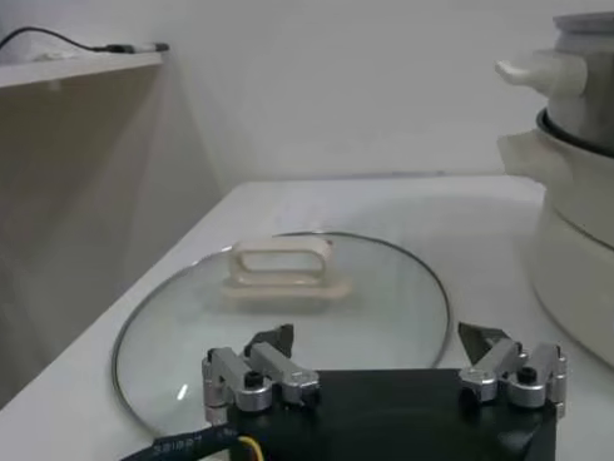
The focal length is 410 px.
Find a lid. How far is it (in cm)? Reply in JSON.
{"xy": [336, 283], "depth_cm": 36.0}
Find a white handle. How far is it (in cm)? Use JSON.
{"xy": [548, 70], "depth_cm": 25.2}
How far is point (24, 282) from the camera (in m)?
0.86
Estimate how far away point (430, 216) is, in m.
0.53
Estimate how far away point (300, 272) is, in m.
0.36
